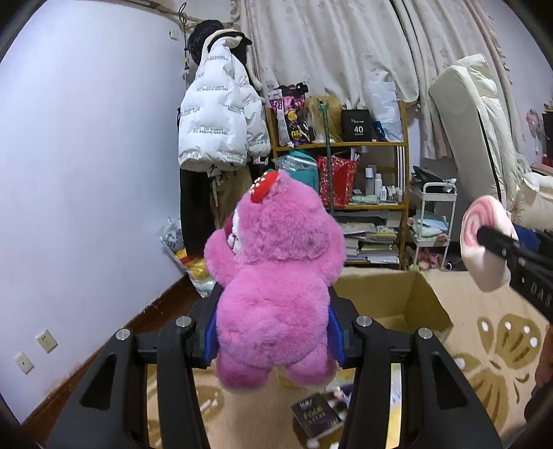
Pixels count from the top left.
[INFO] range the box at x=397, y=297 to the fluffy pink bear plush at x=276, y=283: 360 mm
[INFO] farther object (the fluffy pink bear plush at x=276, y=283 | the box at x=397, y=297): The box
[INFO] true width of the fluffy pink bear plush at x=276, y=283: 57 mm
